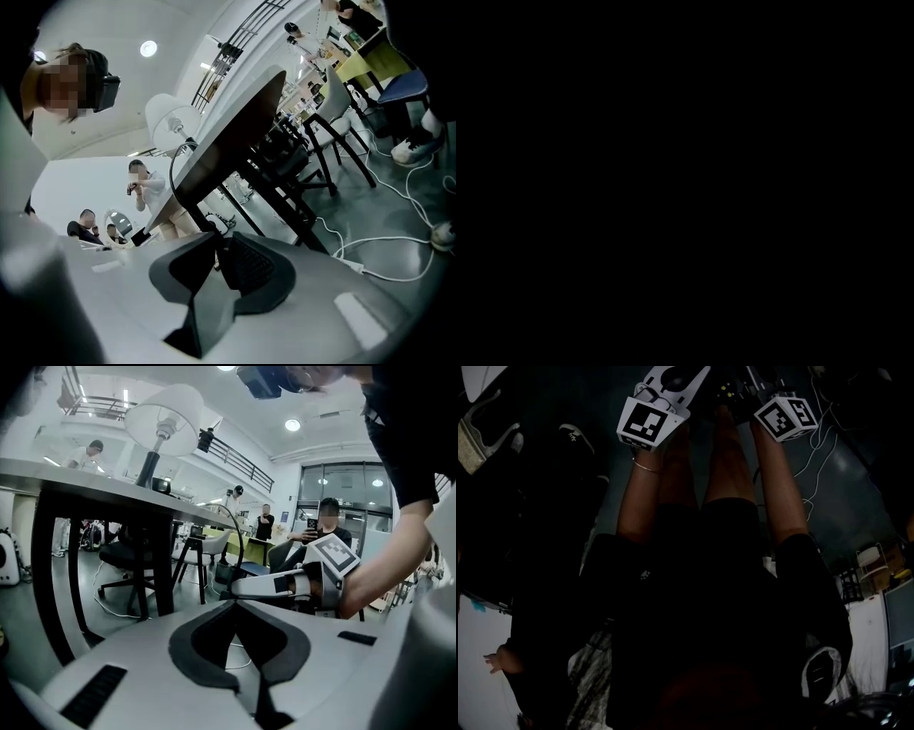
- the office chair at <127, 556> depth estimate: 1.9 ft
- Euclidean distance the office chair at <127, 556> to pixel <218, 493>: 14.6 ft
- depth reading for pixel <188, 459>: 8.3 ft
